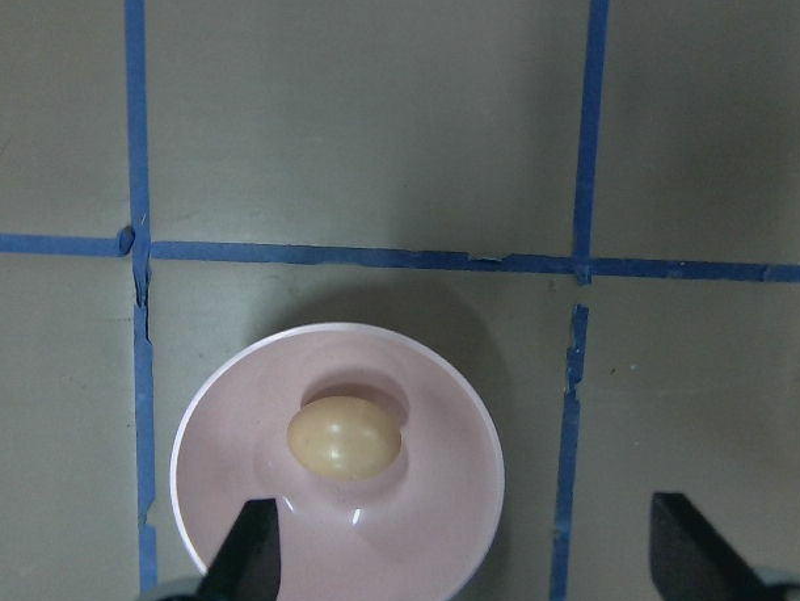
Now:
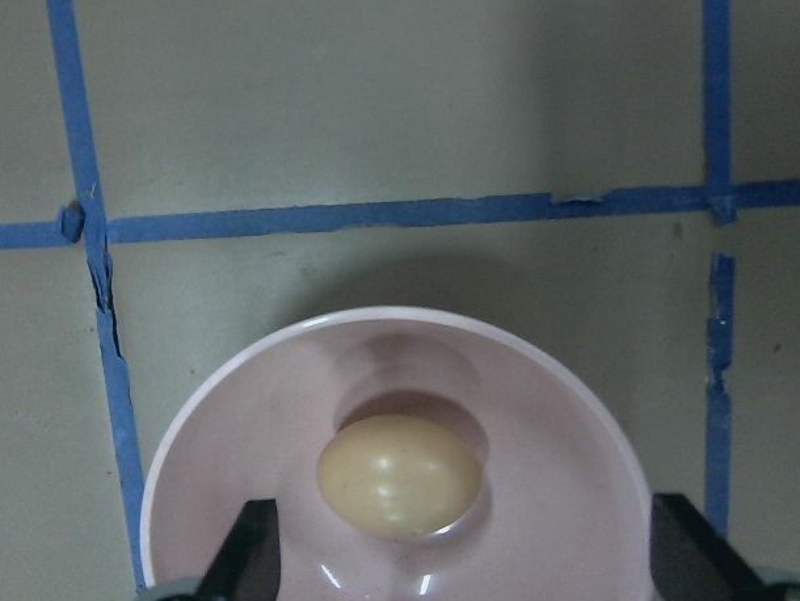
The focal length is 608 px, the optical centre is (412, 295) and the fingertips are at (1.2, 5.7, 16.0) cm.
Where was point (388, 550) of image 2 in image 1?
[332, 489]
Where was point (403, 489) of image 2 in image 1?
[346, 447]
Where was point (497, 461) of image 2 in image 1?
[414, 435]
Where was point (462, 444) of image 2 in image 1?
[391, 420]
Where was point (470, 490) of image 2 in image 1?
[392, 452]
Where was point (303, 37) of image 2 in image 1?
[307, 127]
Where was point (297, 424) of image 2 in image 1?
[275, 398]
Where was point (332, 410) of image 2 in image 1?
[301, 390]
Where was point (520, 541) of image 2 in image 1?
[423, 490]
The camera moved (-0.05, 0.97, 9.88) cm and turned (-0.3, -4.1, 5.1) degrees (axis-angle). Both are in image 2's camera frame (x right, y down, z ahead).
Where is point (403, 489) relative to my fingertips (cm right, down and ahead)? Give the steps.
Same point in image 1: (346, 447)
Lens distortion: small
Corrected for the turn = (346, 447) rotated by (0.3, 4.1, -5.1) degrees = (403, 446)
Disparity in y = 446 - 489 = -43 px
Pixels from centre = 446 - 295 = 151 px
Depth = (focal length * move down - pixels from centre * move ahead) / disparity = (608 * 0.97 - 151 * 9.88) / (-43) = (589.76 - 1491.88) / (-43) = -902.12 / (-43) = 21.0 cm
Right of the camera = (x - centre x) * depth / focal length = (403 - 412) * 21.0 / 608 = -0.3 cm
Down from the camera = (y - centre y) * depth / focal length = (489 - 295) * 21.0 / 608 = 6.7 cm
Offset = (right, down, depth) - fingertips = (-0.3, 6.7, 21.0) - (1.2, 5.7, 16.0) = (-1.5, 1.0, 5.0) cm
If I closed now, would that point be between the fingertips? no
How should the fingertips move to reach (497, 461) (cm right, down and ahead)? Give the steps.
Same point in image 1: (414, 435)
Lens distortion: small
Corrected for the turn = (414, 435) rotated by (0.3, 4.1, -5.1) degrees = (470, 429)
Disparity in y = 429 - 461 = -32 px
Pixels from centre = 429 - 295 = 134 px
Depth = (focal length * move down - pixels from centre * move ahead) / disparity = (608 * 0.97 - 134 * 9.88) / (-32) = (589.76 - 1323.92) / (-32) = -734.16 / (-32) = 22.9 cm
Right of the camera = (x - centre x) * depth / focal length = (497 - 412) * 22.9 / 608 = 3.2 cm
Down from the camera = (y - centre y) * depth / focal length = (461 - 295) * 22.9 / 608 = 6.3 cm
Offset = (right, down, depth) - fingertips = (3.2, 6.3, 22.9) - (1.2, 5.7, 16.0) = (2.0, 0.6, 6.9) cm
If I closed now, would that point be between the fingertips? no
